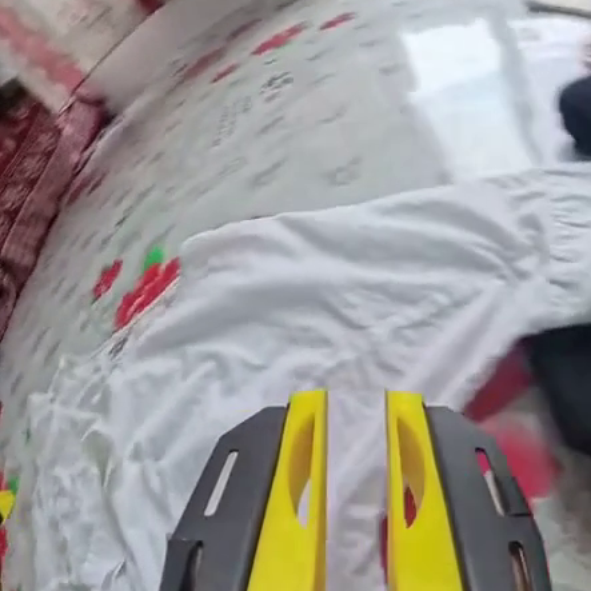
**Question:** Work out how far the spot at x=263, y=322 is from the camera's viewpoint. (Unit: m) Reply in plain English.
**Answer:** The spot at x=263, y=322 is at a depth of 0.371 m.

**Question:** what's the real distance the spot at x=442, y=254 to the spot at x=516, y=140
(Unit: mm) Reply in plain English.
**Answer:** The spot at x=516, y=140 lies at a distance from the spot at x=442, y=254 of about 166 mm.

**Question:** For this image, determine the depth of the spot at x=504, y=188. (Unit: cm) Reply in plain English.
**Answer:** The spot at x=504, y=188 sits 30.5 cm from the camera.

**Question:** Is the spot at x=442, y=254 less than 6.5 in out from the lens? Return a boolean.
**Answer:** false

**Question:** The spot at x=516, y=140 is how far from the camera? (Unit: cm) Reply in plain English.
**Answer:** Along the camera's viewing axis, the spot at x=516, y=140 is 33.5 cm out.

